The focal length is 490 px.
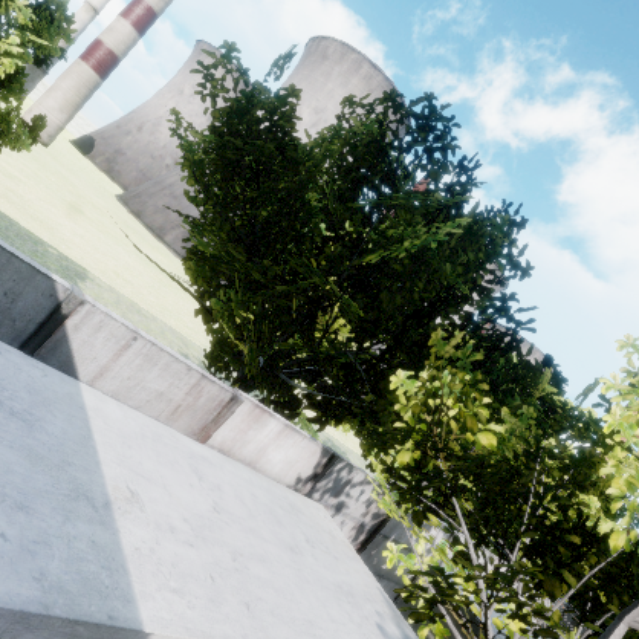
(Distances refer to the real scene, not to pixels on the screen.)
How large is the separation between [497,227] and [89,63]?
209ft

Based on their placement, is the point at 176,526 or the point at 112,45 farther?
the point at 112,45

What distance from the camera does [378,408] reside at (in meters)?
7.89

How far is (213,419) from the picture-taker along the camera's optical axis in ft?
23.6

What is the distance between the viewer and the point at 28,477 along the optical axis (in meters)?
2.68

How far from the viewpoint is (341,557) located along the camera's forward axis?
5.84 m

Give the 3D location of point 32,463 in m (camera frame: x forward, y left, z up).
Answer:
(2.80, 1.70, -0.85)

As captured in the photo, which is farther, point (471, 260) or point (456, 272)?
point (471, 260)

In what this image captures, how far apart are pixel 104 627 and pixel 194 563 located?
1.03 m

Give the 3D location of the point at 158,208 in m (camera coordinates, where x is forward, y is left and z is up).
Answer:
(71.31, 25.02, 17.18)

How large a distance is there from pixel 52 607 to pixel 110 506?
0.93 metres

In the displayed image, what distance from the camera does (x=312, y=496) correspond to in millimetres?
9611

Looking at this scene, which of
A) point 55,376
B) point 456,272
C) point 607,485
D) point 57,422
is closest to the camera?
point 57,422

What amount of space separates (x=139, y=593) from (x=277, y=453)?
584cm

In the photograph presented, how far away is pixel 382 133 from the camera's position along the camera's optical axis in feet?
24.8

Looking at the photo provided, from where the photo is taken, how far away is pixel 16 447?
2791 mm

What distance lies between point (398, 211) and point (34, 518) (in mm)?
8469

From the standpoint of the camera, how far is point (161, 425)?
4.77 m

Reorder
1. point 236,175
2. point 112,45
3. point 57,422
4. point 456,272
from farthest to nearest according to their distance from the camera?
point 112,45
point 456,272
point 236,175
point 57,422

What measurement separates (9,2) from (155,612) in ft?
43.6

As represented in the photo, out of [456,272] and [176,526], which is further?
[456,272]

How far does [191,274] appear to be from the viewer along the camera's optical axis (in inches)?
371

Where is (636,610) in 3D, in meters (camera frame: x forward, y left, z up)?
(6.50, -3.54, -3.26)
